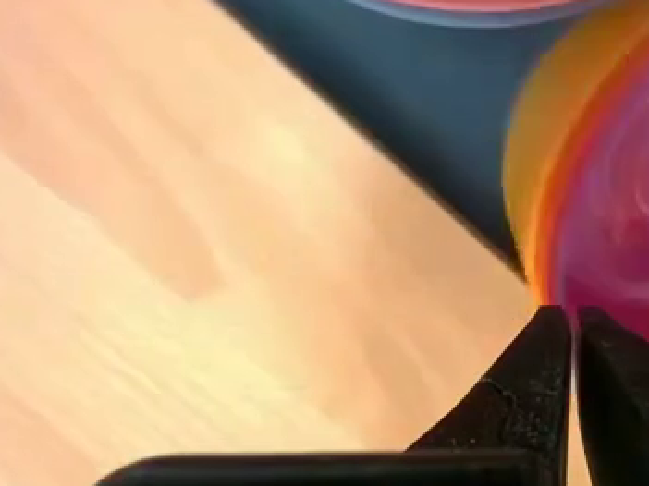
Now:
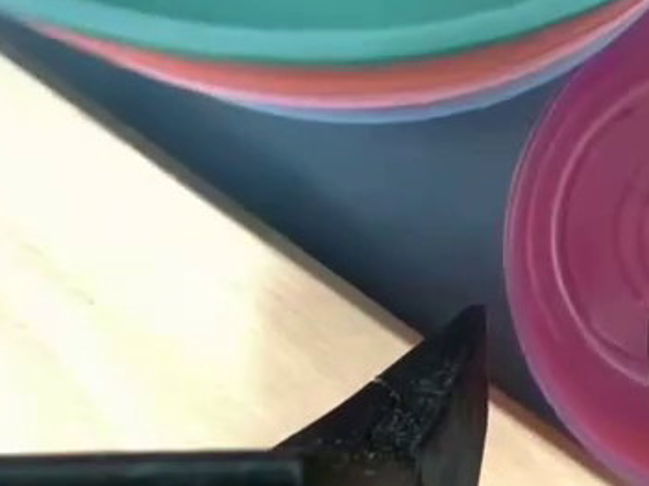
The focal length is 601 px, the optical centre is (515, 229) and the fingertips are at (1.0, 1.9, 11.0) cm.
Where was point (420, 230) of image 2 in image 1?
[444, 124]
